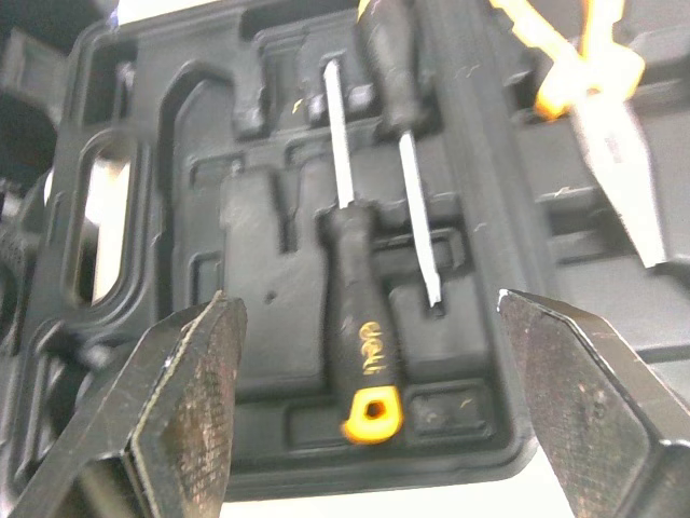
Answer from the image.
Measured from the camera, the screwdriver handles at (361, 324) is 14.7 cm away.
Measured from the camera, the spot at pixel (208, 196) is 19.9 cm away.
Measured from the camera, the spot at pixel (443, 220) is 16.6 cm away.
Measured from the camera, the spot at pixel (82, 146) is 20.2 cm away.
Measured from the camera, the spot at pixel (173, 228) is 19.3 cm away.
